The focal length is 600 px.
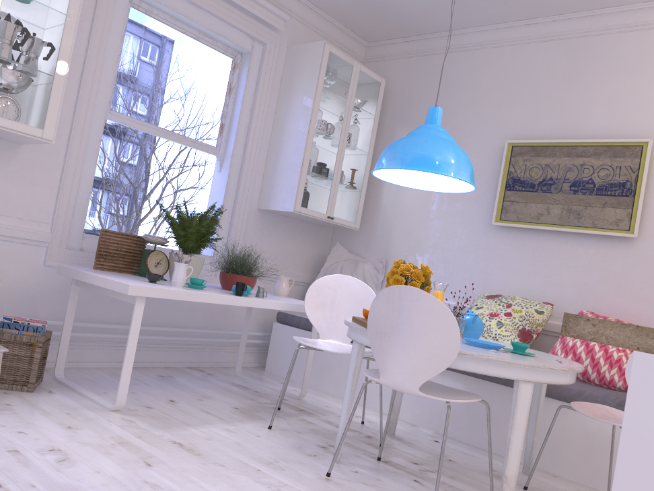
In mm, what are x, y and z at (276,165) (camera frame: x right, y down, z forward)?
(-393, -618, 4614)

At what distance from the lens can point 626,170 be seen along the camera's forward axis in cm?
381

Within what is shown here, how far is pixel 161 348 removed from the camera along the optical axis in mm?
4128

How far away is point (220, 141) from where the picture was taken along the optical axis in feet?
14.8

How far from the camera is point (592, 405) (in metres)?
2.81

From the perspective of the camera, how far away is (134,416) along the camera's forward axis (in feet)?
9.31

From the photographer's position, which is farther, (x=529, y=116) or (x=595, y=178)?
(x=529, y=116)

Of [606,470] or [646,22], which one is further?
[646,22]

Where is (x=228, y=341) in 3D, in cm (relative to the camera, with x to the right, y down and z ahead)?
(-75, 73, 451)

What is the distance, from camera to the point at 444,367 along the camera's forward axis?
2.27m

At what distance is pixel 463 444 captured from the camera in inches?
136

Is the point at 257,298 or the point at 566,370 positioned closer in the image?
the point at 566,370

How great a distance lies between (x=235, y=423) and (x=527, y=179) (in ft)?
8.58

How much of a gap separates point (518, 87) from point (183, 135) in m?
2.49

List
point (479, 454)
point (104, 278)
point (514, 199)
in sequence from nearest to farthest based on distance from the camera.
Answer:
point (104, 278) → point (479, 454) → point (514, 199)

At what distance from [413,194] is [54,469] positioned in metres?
3.49

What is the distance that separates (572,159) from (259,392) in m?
2.60

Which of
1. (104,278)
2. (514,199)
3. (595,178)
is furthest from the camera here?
(514,199)

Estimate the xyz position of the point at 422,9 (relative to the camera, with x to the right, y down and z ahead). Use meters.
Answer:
(0.73, -1.79, 4.54)

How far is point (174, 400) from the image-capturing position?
327 cm

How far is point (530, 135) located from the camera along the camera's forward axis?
433cm

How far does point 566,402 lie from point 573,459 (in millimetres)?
290

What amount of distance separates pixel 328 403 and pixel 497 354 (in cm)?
168
